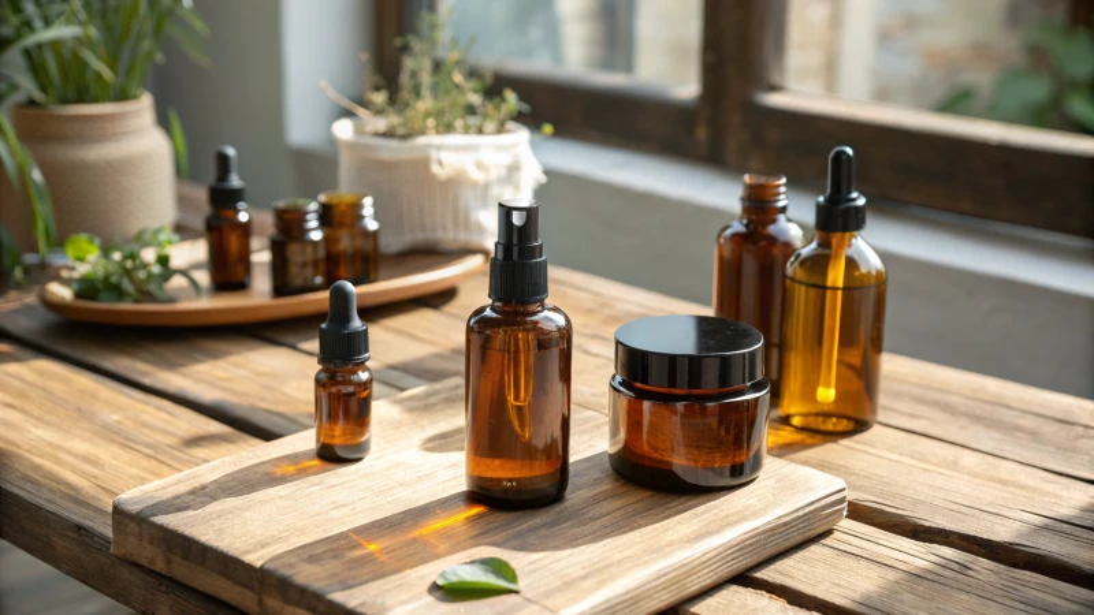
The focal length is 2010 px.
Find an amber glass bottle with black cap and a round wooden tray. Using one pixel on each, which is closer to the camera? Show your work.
Amber glass bottle with black cap: at (518, 373), depth ≈ 82.3 cm
Round wooden tray: at (260, 293), depth ≈ 112.0 cm
Compare the depths: 82.3 < 112.0
Answer: amber glass bottle with black cap
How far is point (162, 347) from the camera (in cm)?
107.4
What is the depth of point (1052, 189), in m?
1.248
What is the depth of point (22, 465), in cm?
91.9
